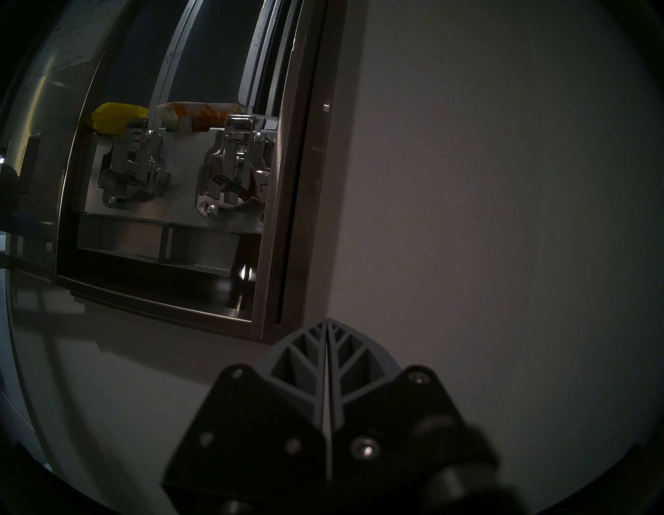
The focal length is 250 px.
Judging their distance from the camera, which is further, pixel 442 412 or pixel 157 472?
pixel 157 472

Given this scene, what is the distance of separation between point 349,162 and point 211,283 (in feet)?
0.61

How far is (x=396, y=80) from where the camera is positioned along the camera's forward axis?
258 millimetres

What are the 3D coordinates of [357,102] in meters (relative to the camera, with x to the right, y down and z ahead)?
(0.032, -0.166, 0.262)

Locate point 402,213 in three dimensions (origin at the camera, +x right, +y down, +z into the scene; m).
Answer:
(0.078, -0.044, 0.261)

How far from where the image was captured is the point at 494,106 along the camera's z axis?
25.1cm

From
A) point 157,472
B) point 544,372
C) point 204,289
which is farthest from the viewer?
point 157,472

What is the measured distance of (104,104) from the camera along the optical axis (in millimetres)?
242

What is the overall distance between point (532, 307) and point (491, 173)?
0.510 feet

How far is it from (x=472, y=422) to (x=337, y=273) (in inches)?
9.38

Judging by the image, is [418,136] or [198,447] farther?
[418,136]

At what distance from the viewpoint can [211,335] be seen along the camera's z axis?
281 millimetres

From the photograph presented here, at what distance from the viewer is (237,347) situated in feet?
0.92

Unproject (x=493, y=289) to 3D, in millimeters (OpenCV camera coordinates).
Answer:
(179, 36, 256)

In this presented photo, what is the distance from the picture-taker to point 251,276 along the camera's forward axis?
0.756ft

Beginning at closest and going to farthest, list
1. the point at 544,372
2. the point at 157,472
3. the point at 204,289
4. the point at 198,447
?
the point at 198,447, the point at 204,289, the point at 544,372, the point at 157,472

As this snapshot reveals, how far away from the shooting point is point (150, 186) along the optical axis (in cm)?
23.1

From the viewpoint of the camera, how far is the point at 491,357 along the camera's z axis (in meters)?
0.26

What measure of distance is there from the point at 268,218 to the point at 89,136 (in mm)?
276

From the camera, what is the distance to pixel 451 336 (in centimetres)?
26.1

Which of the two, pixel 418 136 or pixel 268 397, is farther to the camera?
pixel 418 136

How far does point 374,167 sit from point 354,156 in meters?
0.02

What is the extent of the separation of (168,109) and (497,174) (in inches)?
14.33
